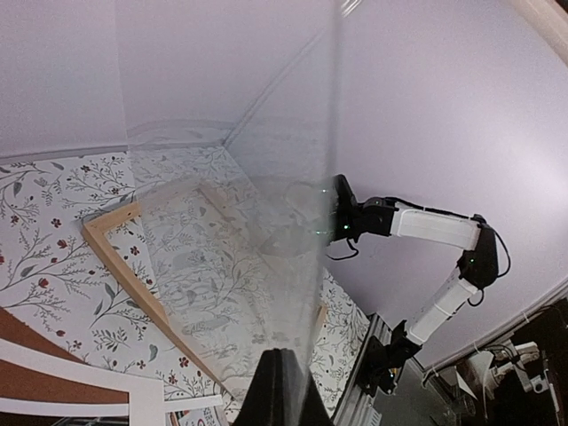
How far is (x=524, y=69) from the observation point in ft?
1.862

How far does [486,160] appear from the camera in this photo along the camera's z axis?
0.666 m

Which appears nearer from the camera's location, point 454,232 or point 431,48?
point 454,232

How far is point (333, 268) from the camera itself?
0.905 metres

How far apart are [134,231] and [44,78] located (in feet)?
0.998

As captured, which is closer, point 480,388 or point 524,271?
point 524,271

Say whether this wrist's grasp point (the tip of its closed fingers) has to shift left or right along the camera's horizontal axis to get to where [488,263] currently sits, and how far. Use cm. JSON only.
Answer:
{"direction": "right", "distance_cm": 38.8}

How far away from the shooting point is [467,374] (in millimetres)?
830

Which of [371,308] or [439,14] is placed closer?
[439,14]

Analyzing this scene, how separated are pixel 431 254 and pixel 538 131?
0.464 metres

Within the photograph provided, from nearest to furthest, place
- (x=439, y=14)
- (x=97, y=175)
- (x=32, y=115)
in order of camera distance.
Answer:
1. (x=32, y=115)
2. (x=97, y=175)
3. (x=439, y=14)

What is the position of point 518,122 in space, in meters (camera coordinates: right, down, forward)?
(0.628, -0.227, 0.607)

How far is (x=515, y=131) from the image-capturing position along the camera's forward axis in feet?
2.024

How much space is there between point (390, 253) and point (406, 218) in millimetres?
321

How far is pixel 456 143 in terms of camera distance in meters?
0.694

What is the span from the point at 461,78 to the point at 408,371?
85.6 cm

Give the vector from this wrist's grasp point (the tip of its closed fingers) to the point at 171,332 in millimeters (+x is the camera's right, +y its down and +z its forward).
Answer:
(-163, 132, 311)

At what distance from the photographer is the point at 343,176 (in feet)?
1.906

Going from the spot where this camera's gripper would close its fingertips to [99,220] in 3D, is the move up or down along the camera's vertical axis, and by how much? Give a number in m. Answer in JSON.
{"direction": "up", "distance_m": 0.033}

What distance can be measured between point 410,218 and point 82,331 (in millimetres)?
565

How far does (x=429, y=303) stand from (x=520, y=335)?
0.447m

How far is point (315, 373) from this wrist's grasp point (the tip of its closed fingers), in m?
0.542

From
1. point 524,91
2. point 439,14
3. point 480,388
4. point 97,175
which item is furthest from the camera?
point 480,388

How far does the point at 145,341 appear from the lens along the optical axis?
1.234 feet

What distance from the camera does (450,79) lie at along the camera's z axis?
66.5 centimetres

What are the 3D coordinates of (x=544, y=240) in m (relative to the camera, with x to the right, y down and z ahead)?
(0.739, 0.087, 0.622)

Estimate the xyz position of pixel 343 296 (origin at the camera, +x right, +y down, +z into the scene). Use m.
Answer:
(0.176, 0.250, 0.823)
